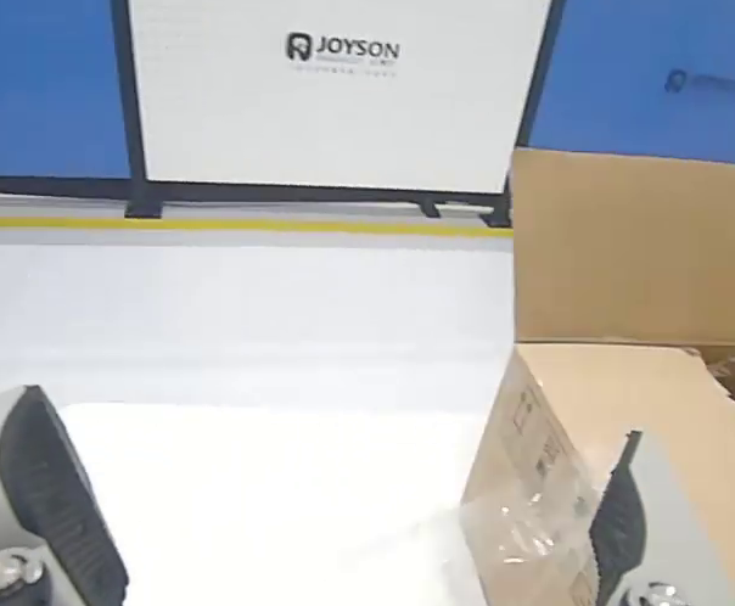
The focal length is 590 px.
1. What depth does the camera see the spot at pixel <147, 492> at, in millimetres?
The spot at pixel <147, 492> lies at roughly 413 millimetres from the camera.
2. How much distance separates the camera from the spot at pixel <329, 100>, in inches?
The spot at pixel <329, 100> lies at roughly 88.8 inches from the camera.
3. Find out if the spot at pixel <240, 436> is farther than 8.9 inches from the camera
yes
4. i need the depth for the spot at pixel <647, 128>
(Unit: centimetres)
In this image, the depth of the spot at pixel <647, 128> is roughly 252.9 centimetres.
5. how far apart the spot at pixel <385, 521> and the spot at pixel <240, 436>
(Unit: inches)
The Euclidean distance from the spot at pixel <385, 521> to the spot at pixel <240, 436> measures 5.7 inches.
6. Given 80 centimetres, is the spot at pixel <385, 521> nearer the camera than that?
yes
